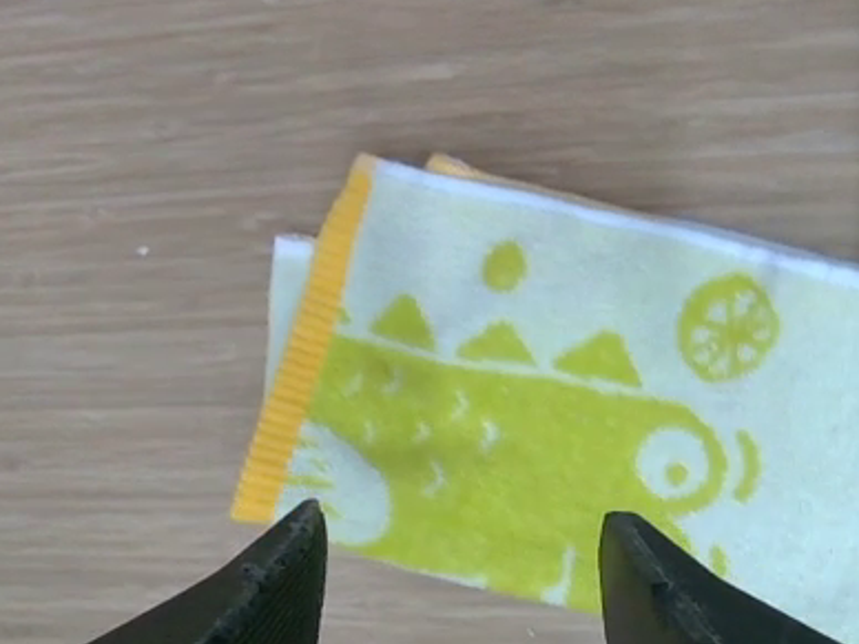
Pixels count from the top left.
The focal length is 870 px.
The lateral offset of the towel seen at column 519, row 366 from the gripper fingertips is 1.4 cm to the right.
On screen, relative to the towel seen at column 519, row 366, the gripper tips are lower.
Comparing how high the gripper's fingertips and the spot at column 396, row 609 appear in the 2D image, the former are higher.
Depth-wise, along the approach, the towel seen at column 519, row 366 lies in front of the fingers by 11.1 cm.
